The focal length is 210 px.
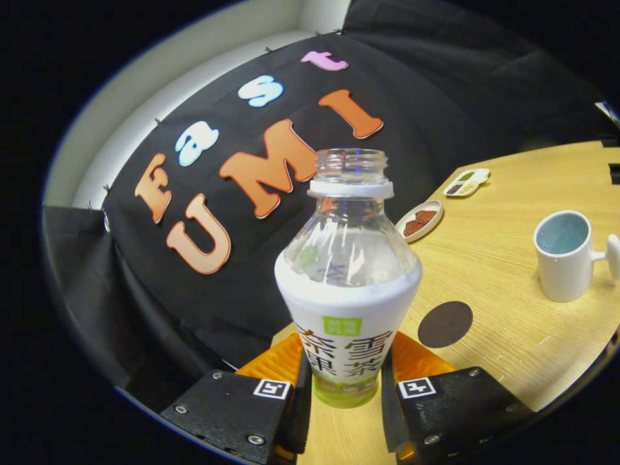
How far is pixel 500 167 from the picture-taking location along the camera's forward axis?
0.465 meters

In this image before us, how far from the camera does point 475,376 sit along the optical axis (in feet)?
0.154

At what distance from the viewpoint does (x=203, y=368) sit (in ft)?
2.058

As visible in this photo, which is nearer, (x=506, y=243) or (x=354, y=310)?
(x=354, y=310)

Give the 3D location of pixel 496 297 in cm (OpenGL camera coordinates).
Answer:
(27.7, -11.2, -21.1)

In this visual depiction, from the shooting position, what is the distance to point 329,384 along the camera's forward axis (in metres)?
0.099

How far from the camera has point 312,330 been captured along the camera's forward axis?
0.248 feet

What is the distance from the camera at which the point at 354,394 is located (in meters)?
0.101

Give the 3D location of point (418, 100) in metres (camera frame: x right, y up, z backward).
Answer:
(0.504, 0.789, -0.765)

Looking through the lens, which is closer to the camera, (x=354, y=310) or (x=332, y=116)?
(x=354, y=310)

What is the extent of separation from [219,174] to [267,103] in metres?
0.420

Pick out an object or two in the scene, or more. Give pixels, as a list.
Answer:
- table [509,361]

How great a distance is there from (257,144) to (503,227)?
857 mm

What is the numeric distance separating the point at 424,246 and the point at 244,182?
658mm

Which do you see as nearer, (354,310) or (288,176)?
(354,310)

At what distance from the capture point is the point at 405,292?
0.065 meters

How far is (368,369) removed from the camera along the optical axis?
0.087 metres

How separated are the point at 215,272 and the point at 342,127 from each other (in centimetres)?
83.7
